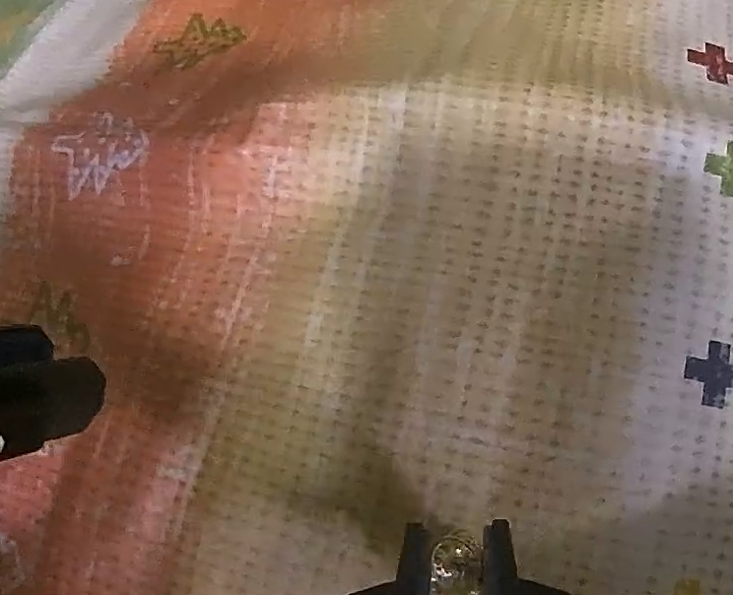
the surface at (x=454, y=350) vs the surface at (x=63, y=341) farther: The surface at (x=63, y=341)
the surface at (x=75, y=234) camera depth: 0.184 metres
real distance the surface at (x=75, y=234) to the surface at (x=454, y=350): 0.130 metres
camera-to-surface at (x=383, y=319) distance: 0.149 metres
